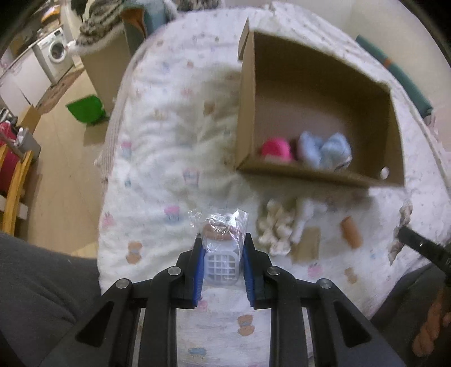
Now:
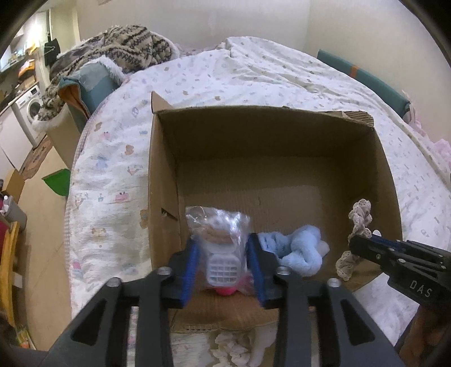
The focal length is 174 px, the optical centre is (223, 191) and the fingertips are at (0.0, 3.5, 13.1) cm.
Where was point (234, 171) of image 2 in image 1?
[286, 91]
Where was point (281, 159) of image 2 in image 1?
[319, 93]
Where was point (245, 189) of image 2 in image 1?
[294, 105]
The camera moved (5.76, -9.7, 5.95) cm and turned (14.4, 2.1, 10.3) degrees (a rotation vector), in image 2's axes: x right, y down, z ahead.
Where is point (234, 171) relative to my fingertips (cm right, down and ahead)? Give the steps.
Same point in image 1: (286, 91)
Lens distortion: too large to triangulate
Depth by eye ≈ 23.5 cm
Right of the camera = (x - centre x) * depth / focal length = (234 - 223) * 23.5 / 174 = 1.5 cm
Down from the camera = (y - centre y) * depth / focal length = (171 - 191) * 23.5 / 174 = -2.7 cm
Offset = (right, down, depth) - fingertips = (1.5, -2.7, 23.5) - (0.0, 3.5, 13.1) = (1.5, -6.2, 10.4) cm
If I closed now, would that point be between the fingertips? no
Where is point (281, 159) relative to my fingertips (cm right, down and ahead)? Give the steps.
Same point in image 1: (319, 93)
Lens distortion: too large to triangulate
Depth by eye ≈ 24.5 cm
Right of the camera ≈ 8.6 cm
Down from the camera ≈ -4.9 cm
Offset = (right, down, depth) - fingertips = (8.6, -4.9, 24.5) - (0.0, 3.5, 13.1) = (8.6, -8.4, 11.4) cm
If I closed now, would that point be between the fingertips? no
